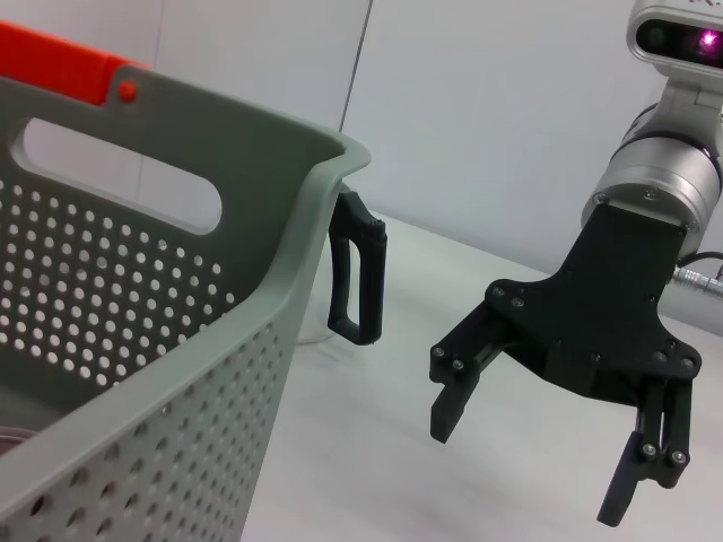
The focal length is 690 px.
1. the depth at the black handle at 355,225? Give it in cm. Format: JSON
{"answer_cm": 46.9}
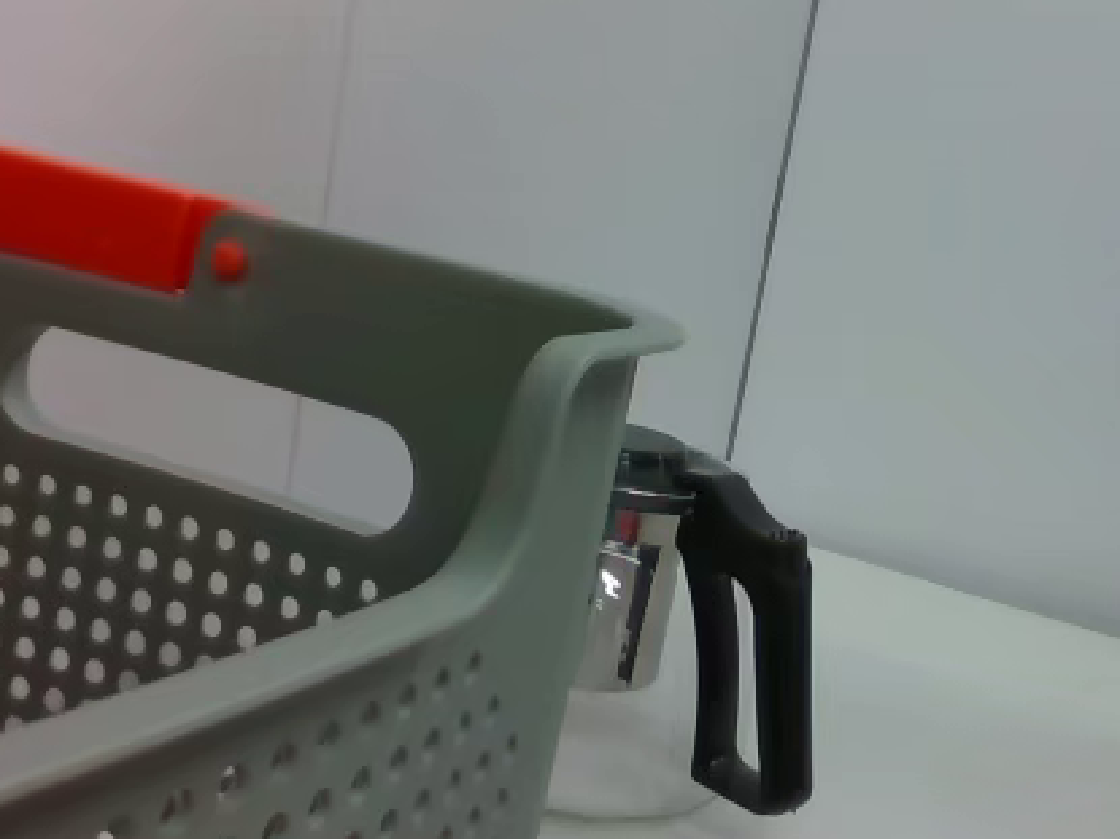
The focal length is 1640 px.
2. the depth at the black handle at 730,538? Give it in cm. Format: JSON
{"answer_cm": 51.5}
